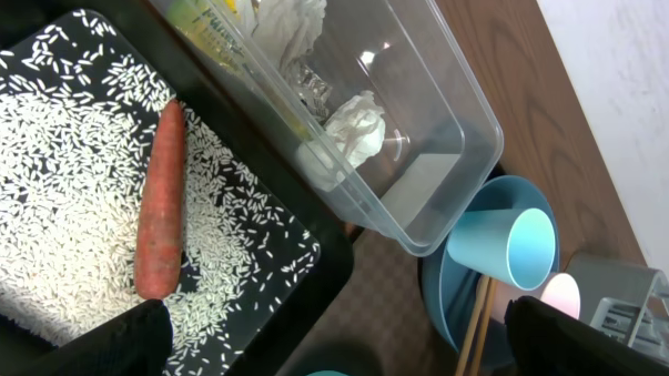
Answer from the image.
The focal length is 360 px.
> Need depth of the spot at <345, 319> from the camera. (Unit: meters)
0.332 m
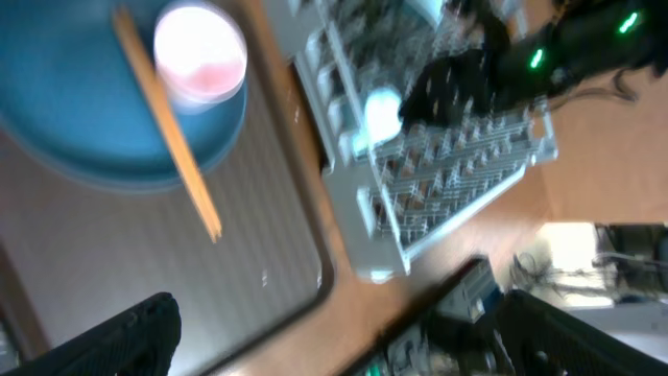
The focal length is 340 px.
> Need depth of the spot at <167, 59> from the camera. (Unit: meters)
0.286 m
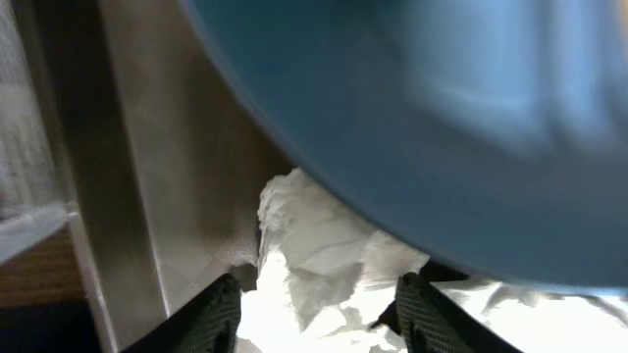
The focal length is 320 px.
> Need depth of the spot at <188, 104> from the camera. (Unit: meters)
0.103 m
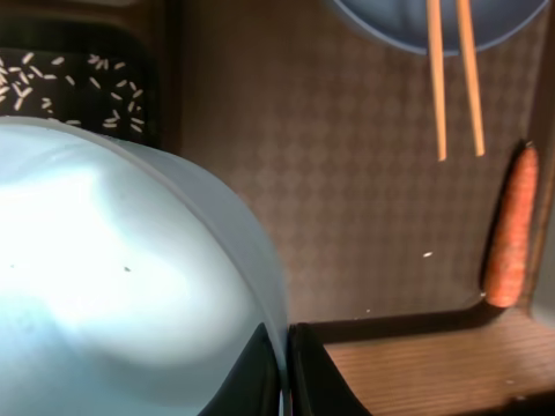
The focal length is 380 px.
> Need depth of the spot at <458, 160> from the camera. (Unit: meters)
0.291 m
